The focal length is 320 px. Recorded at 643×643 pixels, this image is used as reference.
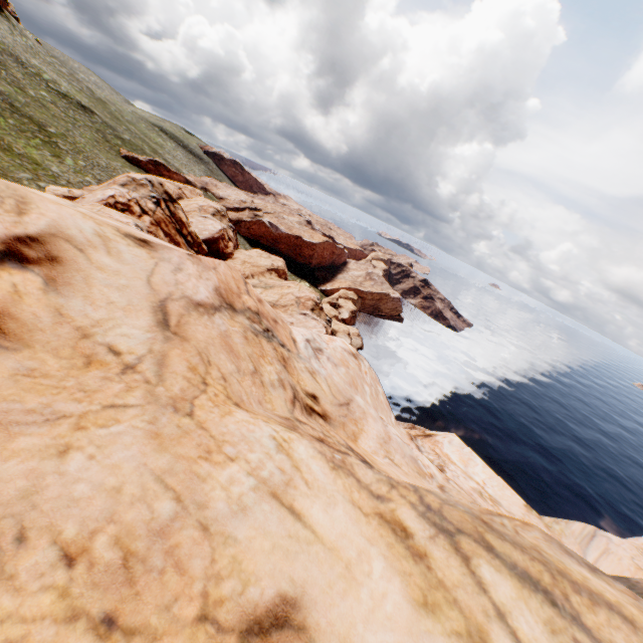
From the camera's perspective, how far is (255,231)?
7438 cm

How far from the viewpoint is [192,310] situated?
7.26 metres

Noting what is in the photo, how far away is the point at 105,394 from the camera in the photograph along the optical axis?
4.72 meters

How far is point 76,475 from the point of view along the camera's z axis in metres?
3.70

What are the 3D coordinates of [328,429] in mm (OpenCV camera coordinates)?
(172, 2845, 8469)

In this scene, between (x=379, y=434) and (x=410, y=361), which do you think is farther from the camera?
(x=410, y=361)

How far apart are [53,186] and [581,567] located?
5116cm

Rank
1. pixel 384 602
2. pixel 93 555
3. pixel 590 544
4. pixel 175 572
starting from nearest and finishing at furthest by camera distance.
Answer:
pixel 93 555 < pixel 175 572 < pixel 384 602 < pixel 590 544

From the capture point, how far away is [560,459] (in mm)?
61250

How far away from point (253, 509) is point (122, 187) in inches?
1872

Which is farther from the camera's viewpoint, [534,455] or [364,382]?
[534,455]

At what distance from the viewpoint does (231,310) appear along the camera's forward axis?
28.7 feet

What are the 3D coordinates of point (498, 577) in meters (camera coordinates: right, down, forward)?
(2.79, 4.03, 5.07)

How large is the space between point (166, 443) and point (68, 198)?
4515 centimetres

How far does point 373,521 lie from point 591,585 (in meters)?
3.74

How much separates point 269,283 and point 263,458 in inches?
1999

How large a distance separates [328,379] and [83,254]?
793 centimetres

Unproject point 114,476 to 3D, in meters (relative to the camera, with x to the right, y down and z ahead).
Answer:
(-2.53, 1.89, 3.92)

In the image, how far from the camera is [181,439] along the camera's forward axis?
16.1 ft

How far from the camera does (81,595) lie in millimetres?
2891

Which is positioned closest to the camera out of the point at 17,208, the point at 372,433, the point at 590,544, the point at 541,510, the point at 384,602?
the point at 384,602

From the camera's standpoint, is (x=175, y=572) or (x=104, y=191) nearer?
(x=175, y=572)

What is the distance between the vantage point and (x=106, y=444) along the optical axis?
4184mm
